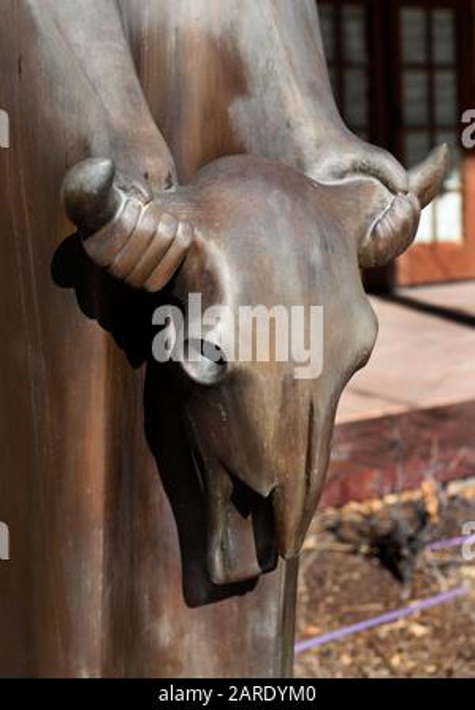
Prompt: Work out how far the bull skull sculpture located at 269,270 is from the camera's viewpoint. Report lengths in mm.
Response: 1971 mm

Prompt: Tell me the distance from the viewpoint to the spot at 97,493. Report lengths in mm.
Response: 2258 mm

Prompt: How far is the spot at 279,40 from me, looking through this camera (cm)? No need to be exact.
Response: 224 cm

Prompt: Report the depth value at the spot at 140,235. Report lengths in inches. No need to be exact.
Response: 76 in

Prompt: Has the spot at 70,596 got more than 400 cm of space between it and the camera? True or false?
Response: false

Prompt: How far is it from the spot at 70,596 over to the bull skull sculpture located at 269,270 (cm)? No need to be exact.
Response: 59 cm

